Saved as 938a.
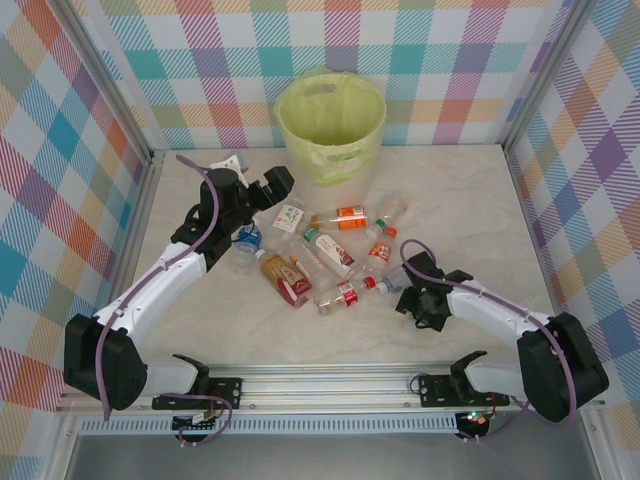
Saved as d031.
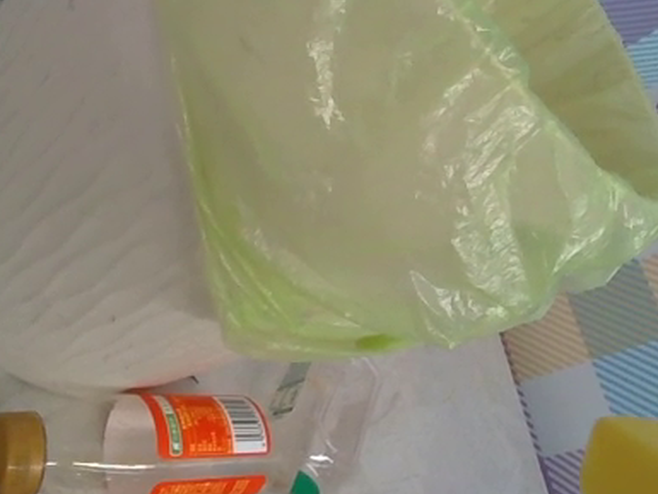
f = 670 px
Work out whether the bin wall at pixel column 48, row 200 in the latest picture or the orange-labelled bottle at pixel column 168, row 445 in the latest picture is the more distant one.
The orange-labelled bottle.
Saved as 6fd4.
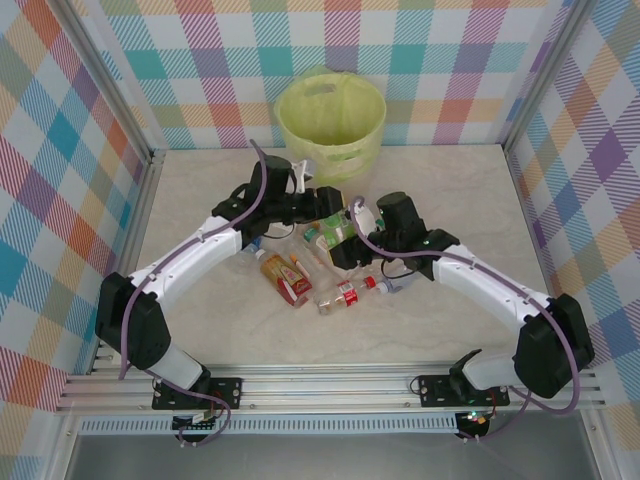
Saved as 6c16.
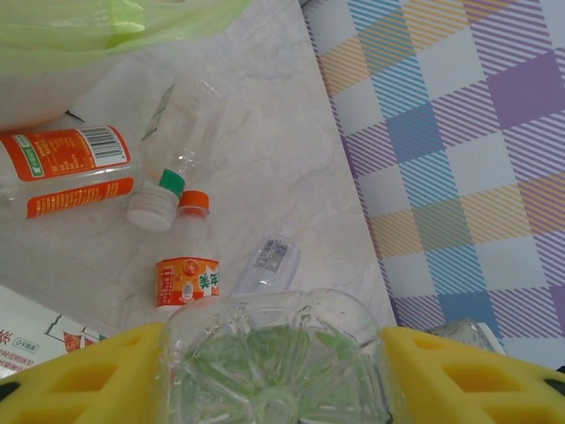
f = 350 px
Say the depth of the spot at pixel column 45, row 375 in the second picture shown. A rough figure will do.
335 millimetres.
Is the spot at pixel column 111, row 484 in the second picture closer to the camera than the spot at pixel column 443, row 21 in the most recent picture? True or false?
True.
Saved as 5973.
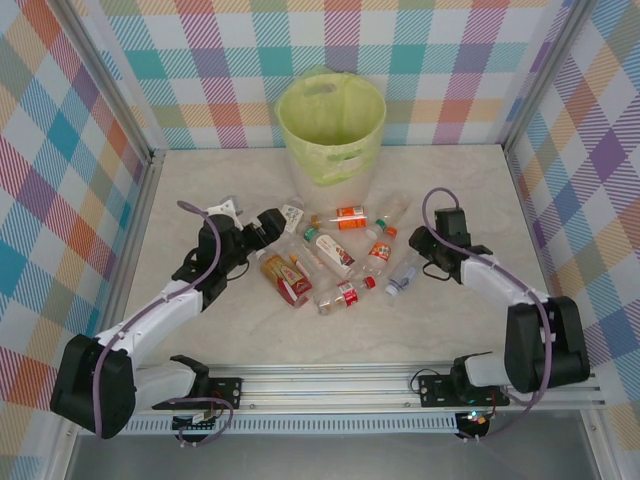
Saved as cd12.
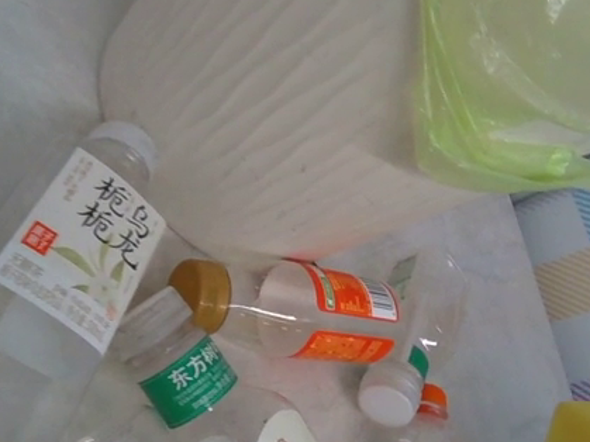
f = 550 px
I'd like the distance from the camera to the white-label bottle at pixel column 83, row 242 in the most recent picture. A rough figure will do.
231 millimetres.
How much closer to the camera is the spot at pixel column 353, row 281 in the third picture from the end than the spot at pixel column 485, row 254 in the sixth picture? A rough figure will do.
104 millimetres.
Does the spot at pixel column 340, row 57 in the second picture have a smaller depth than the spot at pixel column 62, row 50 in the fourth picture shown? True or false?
False.
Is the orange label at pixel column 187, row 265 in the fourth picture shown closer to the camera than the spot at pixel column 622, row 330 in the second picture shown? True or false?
True.
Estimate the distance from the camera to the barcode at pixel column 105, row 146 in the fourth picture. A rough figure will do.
258 millimetres.
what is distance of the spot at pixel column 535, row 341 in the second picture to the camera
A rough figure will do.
853 millimetres.
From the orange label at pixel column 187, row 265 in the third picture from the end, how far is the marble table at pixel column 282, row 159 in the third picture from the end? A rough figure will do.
270 millimetres.
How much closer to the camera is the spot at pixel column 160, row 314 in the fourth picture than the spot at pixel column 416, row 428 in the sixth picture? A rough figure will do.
58 millimetres.
